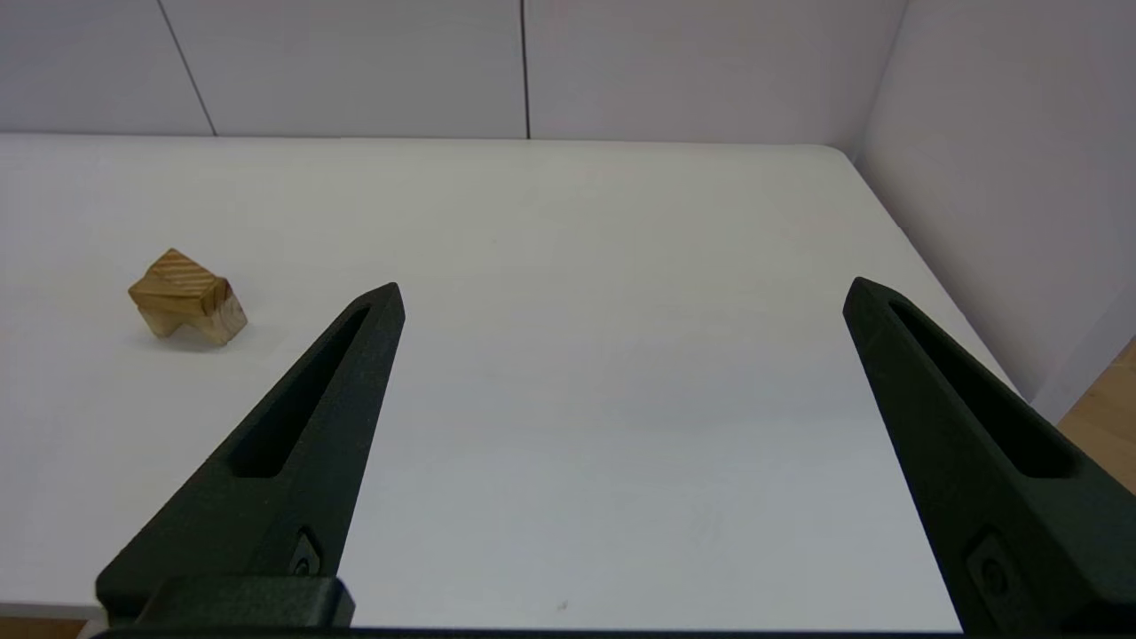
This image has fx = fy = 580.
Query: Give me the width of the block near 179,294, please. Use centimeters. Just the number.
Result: 7.7
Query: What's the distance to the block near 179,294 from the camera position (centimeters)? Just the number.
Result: 38.9
